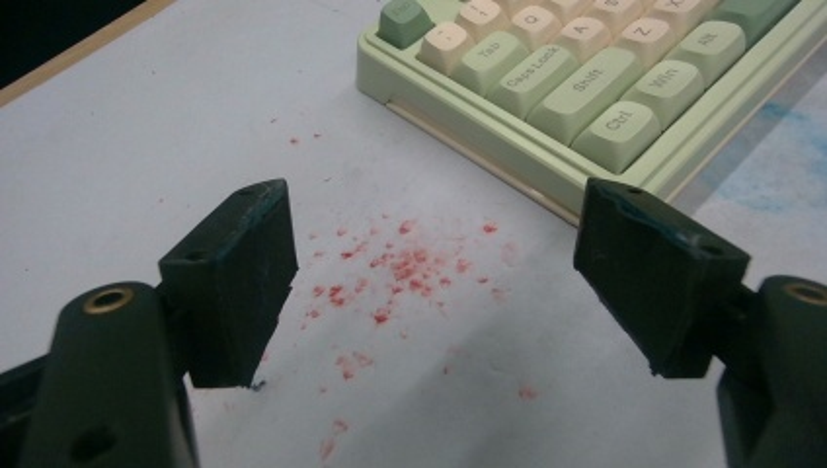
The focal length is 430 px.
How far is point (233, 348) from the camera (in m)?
0.076
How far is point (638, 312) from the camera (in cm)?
8.6
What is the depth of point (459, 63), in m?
0.159
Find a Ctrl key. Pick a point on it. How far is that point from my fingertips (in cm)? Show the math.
Where the fingertips would meet: at (432, 216), depth ≈ 10.8 cm
Ctrl key: at (625, 131), depth ≈ 12.8 cm
Forward = object depth - fingertip depth = 12.8 - 10.8 = 2.0 cm
Right of the fingertips ≈ 5.9 cm
Down from the fingertips ≈ -2.7 cm
Total distance = sqrt(forward^2 + right^2 + down^2) = sqrt(2.0^2 + 5.9^2 + (-2.7)^2) = 6.8 cm
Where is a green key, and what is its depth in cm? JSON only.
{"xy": [406, 24], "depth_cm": 17.4}
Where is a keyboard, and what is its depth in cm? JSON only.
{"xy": [576, 90], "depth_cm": 14.0}
